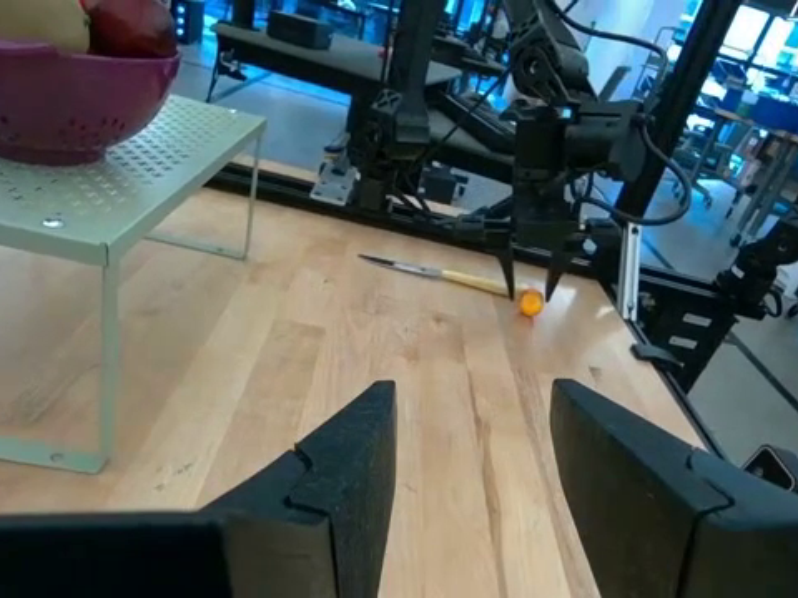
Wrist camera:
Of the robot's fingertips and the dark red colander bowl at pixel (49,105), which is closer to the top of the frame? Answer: The dark red colander bowl at pixel (49,105) is closer to the top edge than the robot's fingertips.
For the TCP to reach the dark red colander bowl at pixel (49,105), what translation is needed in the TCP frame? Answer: Head 197 mm left, 58 mm up and 187 mm forward.
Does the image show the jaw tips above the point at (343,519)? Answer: Yes.
